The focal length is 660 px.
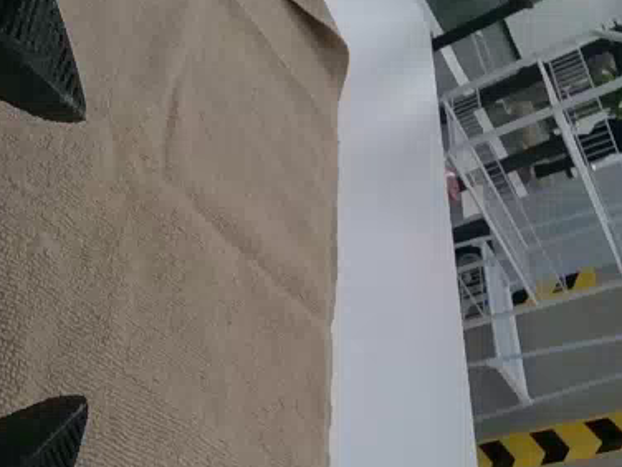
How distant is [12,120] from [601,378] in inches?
91.62

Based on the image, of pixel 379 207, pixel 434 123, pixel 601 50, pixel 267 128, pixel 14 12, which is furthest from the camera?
pixel 601 50

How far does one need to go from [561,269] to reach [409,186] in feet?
6.704

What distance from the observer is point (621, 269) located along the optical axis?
1.891 meters

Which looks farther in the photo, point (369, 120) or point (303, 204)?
point (369, 120)

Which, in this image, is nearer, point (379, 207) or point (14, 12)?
point (14, 12)

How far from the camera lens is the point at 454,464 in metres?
0.518

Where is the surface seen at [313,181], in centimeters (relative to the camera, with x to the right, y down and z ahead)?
(0.2, -3.7, 46.2)

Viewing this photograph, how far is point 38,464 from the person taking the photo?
13.7 centimetres

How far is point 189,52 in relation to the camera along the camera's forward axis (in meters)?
0.377

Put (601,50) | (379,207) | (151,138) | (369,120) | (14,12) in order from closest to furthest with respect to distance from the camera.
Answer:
(14,12), (151,138), (379,207), (369,120), (601,50)

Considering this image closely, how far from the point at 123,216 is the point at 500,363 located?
193.8 centimetres

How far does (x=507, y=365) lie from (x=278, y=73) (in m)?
1.829

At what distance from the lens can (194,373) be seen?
284mm

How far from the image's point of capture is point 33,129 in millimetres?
255

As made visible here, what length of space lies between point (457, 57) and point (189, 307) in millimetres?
6424

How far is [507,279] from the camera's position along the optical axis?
2.433 meters

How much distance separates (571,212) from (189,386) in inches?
93.24

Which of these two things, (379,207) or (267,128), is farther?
(379,207)

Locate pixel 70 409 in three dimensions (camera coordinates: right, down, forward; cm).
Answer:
(-5.9, 4.3, 15.9)

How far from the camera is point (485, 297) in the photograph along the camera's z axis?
2.338m

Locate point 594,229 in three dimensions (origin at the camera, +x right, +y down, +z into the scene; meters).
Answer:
(1.050, -0.015, 2.377)

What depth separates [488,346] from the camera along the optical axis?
8.049ft
